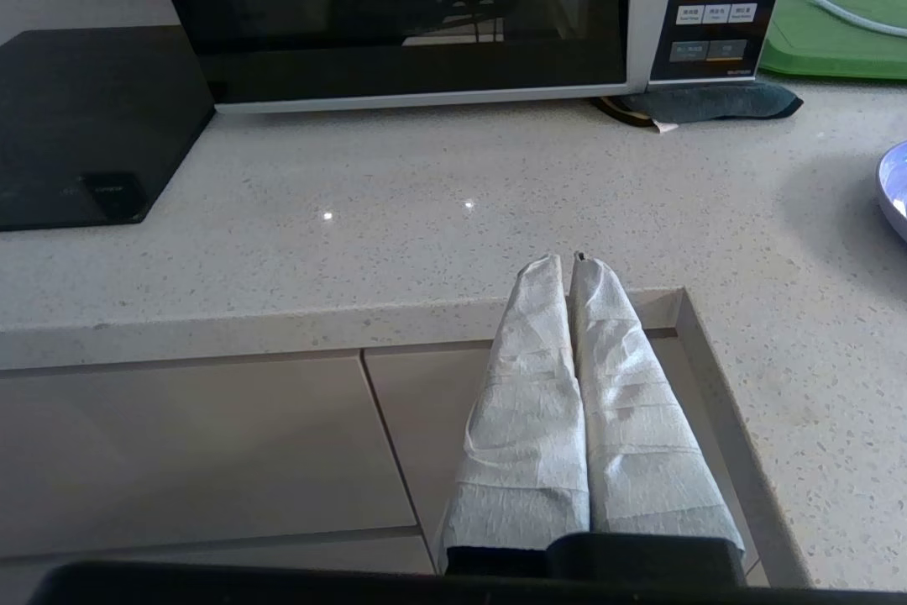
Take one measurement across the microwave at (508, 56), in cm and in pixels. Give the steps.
Actual span ≈ 48.4 cm
Endpoints: (196, 56), (759, 56)
Span in the image = 759 − 196 = 563 px
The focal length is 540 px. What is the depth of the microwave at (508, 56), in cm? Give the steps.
Depth = focal length × actual span / span in the image = 540 × 48.4 / 563 = 46.4 cm
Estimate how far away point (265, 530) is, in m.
0.556
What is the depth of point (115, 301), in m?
0.356
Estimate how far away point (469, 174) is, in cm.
44.9
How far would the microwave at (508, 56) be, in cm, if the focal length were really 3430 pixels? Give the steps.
Depth = focal length × actual span / span in the image = 3430 × 48.4 / 563 = 294.9 cm
